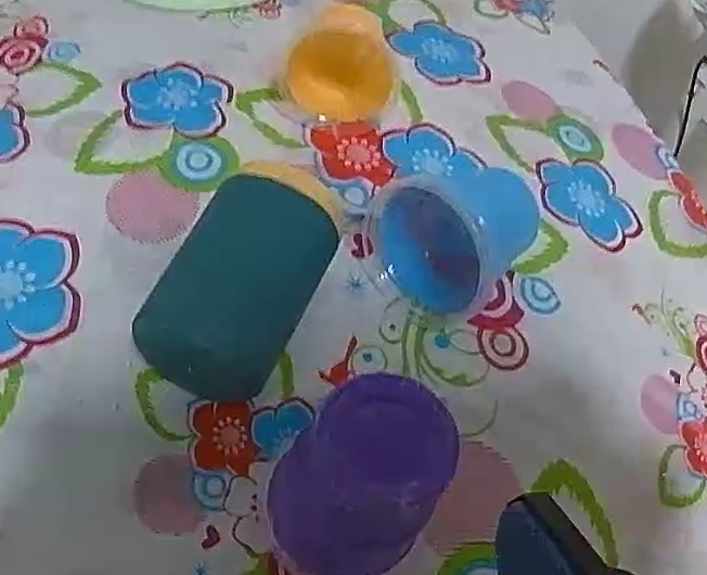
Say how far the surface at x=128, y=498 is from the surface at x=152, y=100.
0.272 metres
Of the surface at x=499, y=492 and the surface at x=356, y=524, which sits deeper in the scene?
The surface at x=499, y=492
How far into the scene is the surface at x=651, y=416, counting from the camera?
0.353 metres
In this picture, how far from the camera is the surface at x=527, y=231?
0.358 metres
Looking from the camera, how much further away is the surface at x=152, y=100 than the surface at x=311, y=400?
0.107 metres
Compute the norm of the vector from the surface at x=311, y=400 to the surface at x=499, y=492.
0.103 metres
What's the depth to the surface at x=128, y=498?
0.270 metres
